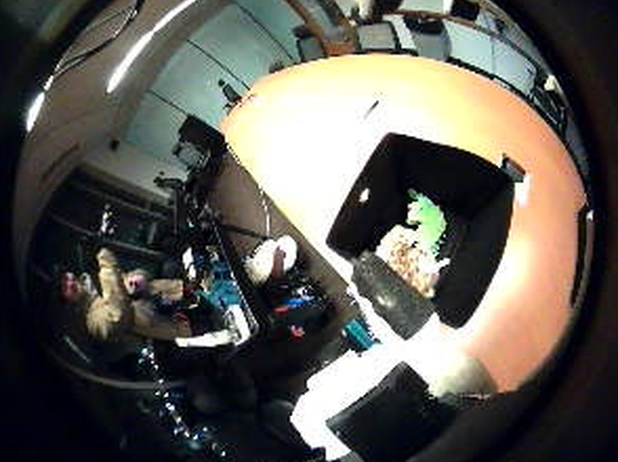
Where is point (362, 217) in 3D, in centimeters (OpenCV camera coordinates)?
(12.7, -3.1, 36.3)

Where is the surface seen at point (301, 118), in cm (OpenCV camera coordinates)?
(-4.3, -74.7, 90.3)

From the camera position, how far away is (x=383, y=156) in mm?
312

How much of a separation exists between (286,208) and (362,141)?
0.47m

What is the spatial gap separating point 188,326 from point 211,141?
4299mm

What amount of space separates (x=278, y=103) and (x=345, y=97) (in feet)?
2.45

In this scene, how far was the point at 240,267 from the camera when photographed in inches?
31.31

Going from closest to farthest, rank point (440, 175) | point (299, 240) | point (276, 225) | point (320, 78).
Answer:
point (440, 175) < point (320, 78) < point (299, 240) < point (276, 225)

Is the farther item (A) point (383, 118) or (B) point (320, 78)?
(B) point (320, 78)

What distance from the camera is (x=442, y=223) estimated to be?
0.36 m

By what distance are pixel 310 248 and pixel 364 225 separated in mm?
1146

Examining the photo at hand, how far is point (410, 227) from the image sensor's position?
1.466ft

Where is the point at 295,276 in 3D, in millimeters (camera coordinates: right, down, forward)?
(-102, 348, 1193)

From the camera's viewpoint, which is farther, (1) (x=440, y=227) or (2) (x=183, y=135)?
(2) (x=183, y=135)

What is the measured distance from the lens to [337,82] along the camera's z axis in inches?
32.46

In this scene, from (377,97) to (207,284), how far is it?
4.712ft

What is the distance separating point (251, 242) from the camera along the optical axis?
6.819ft

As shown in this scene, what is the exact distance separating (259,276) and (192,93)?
5.93 meters

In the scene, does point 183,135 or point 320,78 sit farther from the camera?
point 183,135

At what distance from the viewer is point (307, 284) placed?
111.5cm

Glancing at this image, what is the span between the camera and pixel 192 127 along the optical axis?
279.1 cm

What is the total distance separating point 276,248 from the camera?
1.27 meters

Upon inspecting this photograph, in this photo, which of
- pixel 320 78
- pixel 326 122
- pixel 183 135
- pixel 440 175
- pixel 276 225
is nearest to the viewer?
pixel 440 175
